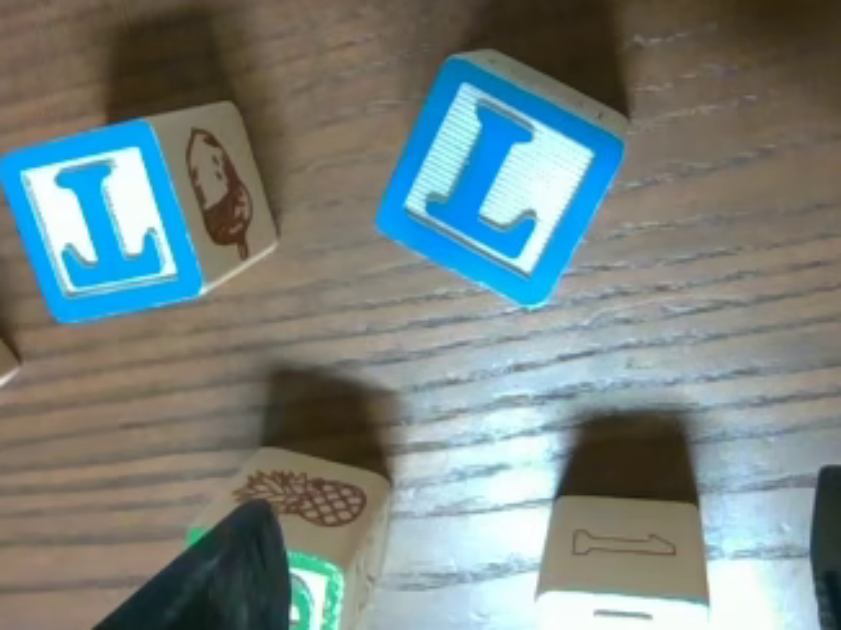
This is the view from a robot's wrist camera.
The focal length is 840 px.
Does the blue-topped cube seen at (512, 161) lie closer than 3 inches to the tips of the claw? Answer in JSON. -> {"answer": true}
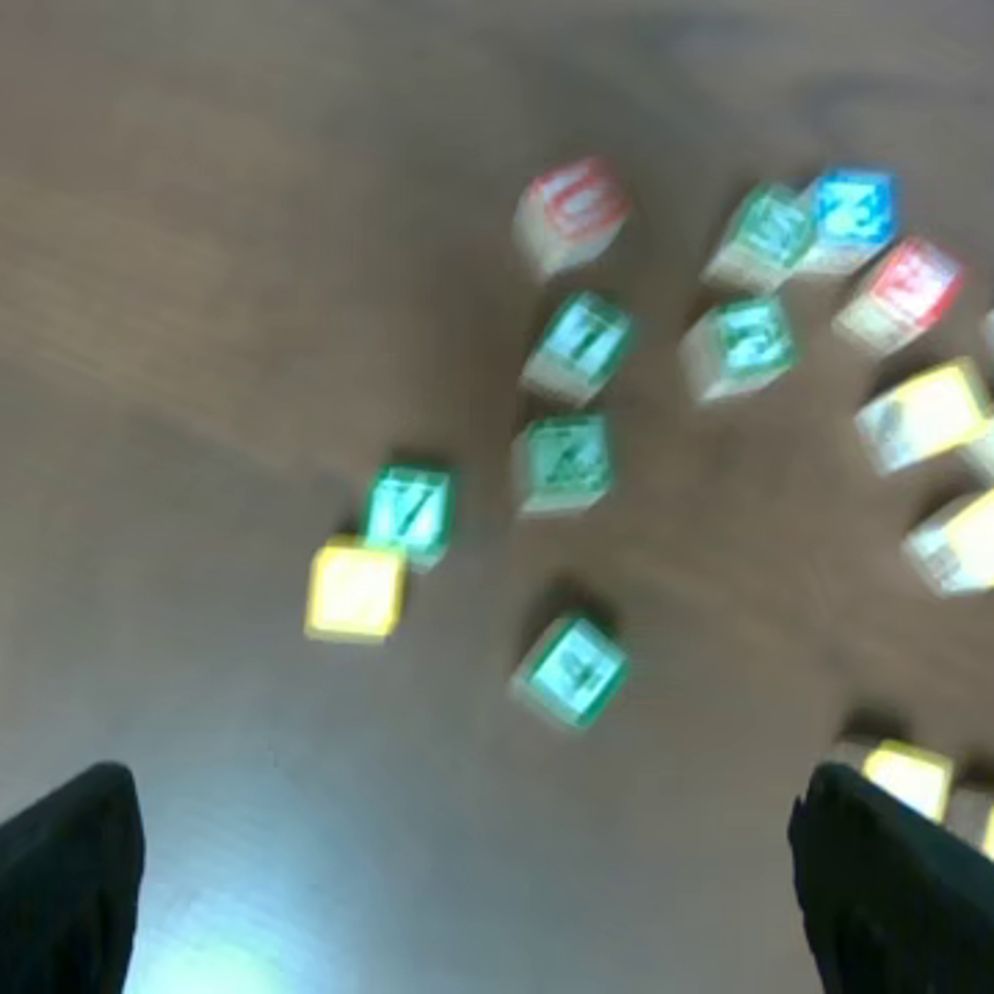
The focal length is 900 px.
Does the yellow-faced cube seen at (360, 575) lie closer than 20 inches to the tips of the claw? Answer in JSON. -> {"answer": true}
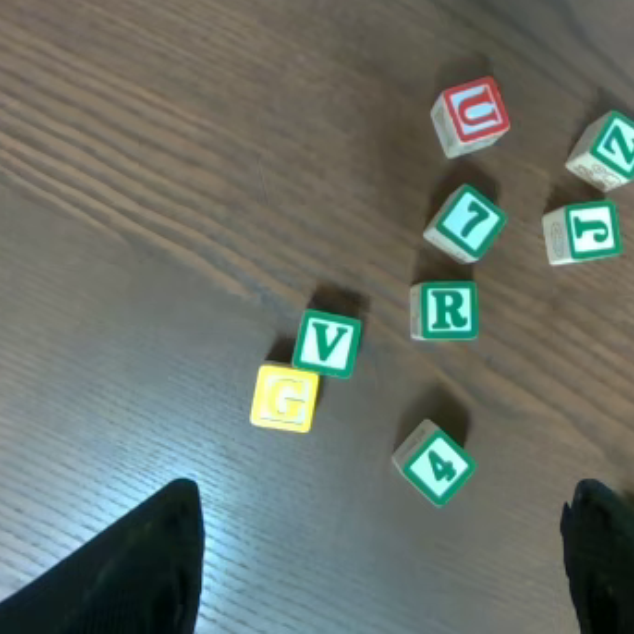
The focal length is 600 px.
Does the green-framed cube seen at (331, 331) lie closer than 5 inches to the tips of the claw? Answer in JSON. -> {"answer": false}
